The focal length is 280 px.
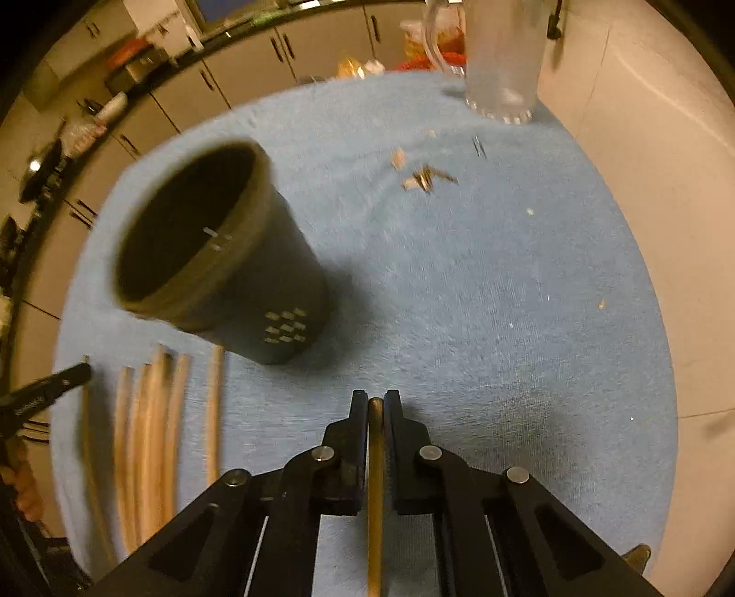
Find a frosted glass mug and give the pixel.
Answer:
(501,55)

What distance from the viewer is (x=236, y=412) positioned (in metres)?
0.163

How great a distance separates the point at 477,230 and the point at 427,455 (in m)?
0.157

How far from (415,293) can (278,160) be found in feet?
0.636

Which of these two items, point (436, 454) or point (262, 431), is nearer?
point (436, 454)

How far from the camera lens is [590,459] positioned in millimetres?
122

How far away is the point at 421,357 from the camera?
0.520 feet

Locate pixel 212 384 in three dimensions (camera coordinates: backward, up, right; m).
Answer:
(-0.169, -0.041, -0.110)

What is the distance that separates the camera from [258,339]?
12.4 centimetres

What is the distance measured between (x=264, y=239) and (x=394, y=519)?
0.502 ft

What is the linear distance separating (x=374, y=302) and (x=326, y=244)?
0.186 ft

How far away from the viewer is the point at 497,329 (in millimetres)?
157

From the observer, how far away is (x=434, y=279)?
172 millimetres

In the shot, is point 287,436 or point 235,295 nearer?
point 235,295

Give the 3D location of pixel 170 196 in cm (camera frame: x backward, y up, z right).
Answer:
(-10.1, 6.2, -9.8)

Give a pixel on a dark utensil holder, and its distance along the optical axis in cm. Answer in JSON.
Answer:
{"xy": [221, 257], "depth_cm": 7.6}

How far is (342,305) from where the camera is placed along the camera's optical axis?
17.5cm

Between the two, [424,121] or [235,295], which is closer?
[235,295]

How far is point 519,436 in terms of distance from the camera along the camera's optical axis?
0.136 metres
